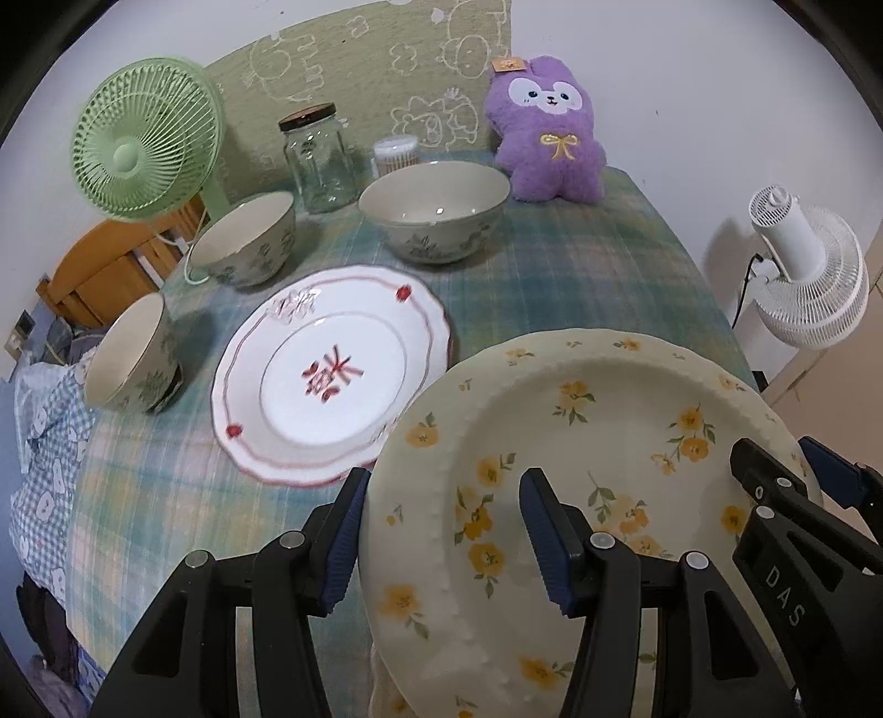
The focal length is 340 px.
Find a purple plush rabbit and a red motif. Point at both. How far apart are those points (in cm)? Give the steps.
Purple plush rabbit: at (538, 108), depth ~ 28.2 cm
Red motif: at (338, 367), depth ~ 24.1 cm
Offset across the image ~ 35.5 cm
Depth offset = 28.2 - 24.1 = 4.1 cm
Distance = sqrt(offset across the image**2 + depth offset**2) = sqrt(35.5**2 + 4.1**2) = 35.7 cm
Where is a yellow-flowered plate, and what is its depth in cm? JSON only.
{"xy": [633, 425], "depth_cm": 14.8}
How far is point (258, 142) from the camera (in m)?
0.39
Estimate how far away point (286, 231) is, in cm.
27.7
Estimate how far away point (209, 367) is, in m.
0.27
